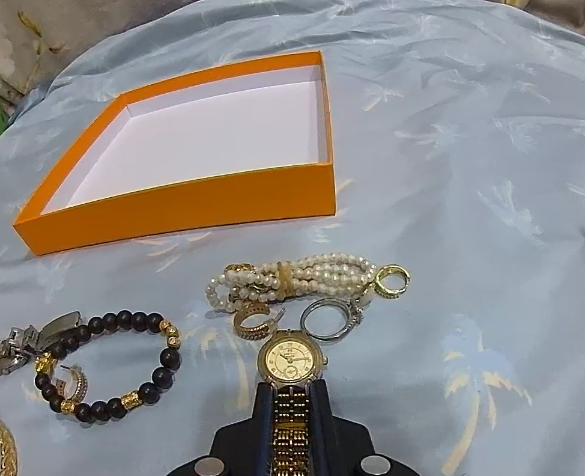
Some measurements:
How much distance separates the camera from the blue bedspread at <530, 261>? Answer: It's about 147 mm away.
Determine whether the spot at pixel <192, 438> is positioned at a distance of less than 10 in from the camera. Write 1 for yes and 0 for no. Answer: 1
